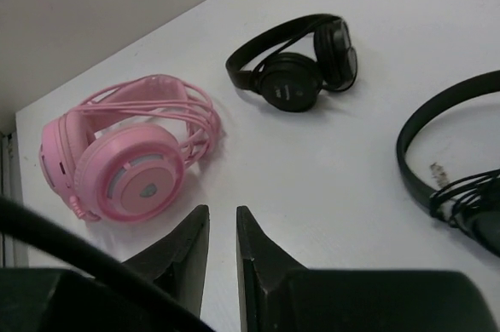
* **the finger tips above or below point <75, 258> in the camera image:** above
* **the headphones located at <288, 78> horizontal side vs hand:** right
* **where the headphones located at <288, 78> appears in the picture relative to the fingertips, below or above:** above
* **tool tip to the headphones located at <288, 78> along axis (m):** 0.215
